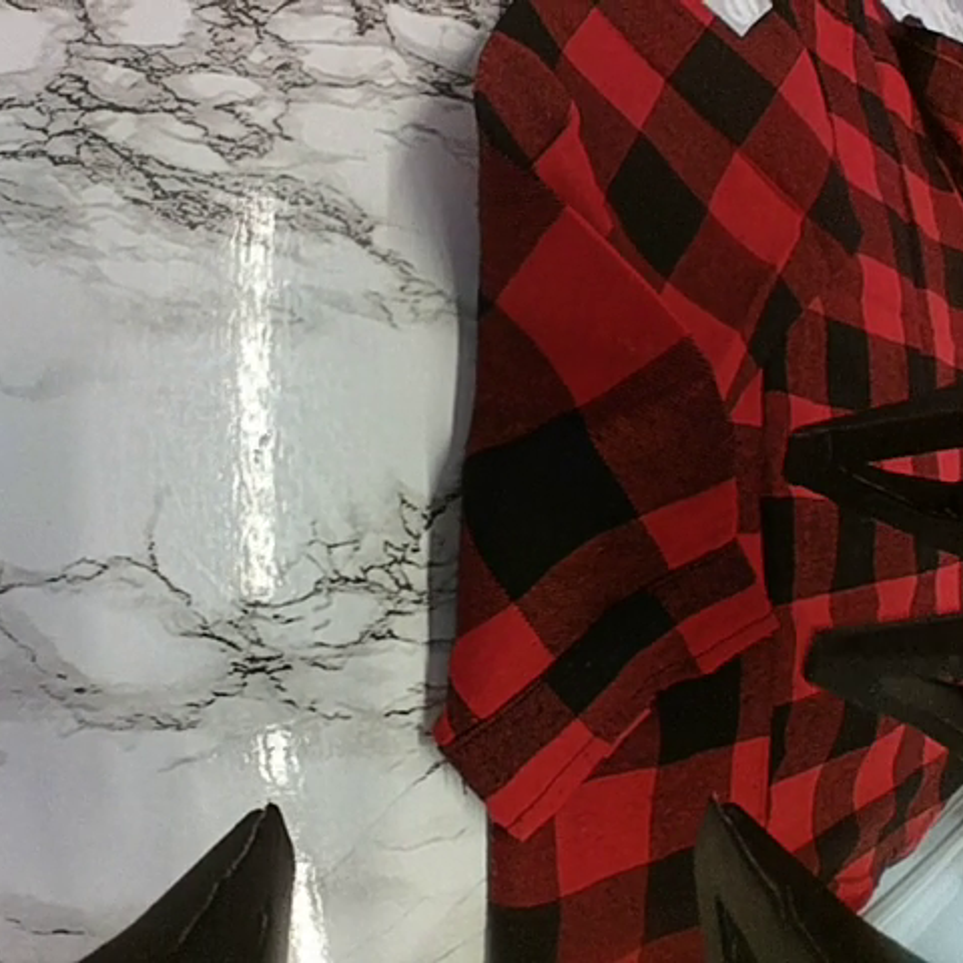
### Would moving the gripper 130 millimeters in its pointing direction leave it still before the plaid shirt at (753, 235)?
yep

### Before grasping the plaid shirt, what lateral and vertical alignment move is needed, in mm?
98 millimeters right and 80 millimeters up in the tool frame.

